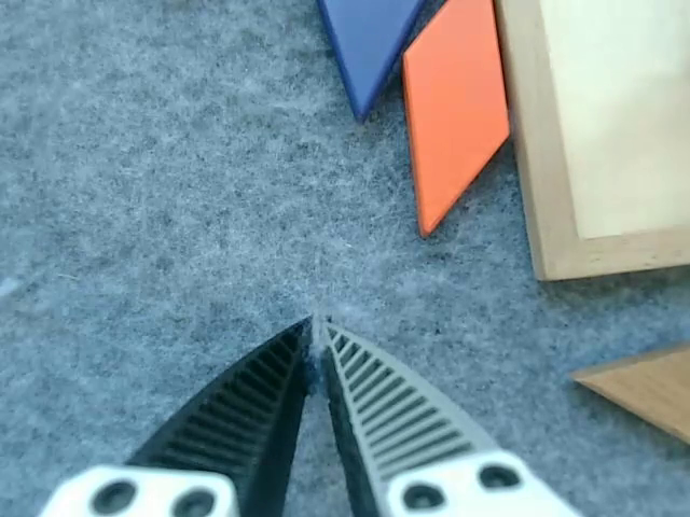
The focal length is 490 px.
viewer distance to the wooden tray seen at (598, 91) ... 13 centimeters
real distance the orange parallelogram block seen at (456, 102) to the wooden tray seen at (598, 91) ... 4 centimeters
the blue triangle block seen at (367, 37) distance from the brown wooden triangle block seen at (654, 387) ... 11 centimeters
